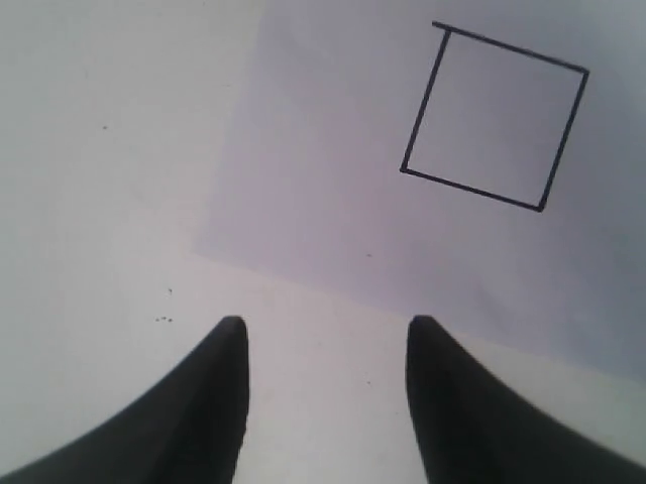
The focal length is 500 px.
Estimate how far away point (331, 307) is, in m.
0.27
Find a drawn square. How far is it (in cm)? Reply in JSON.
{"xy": [495, 115], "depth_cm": 27.3}
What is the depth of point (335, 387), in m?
0.27
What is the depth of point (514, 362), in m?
0.27
